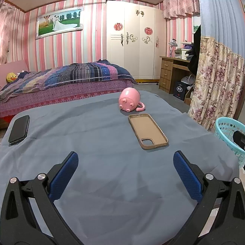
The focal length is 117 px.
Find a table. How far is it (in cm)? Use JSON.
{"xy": [97, 151], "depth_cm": 26.2}
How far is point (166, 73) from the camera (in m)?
2.14
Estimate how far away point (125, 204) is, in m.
0.16
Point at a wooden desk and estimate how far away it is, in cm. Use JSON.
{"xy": [174, 73], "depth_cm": 198.5}
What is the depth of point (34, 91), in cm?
97.8
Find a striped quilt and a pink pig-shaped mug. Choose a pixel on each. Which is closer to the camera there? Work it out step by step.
Striped quilt: at (64, 79), depth ≈ 109.1 cm
Pink pig-shaped mug: at (130, 100), depth ≈ 40.4 cm
Compare the depths: 40.4 < 109.1
Closer: pink pig-shaped mug
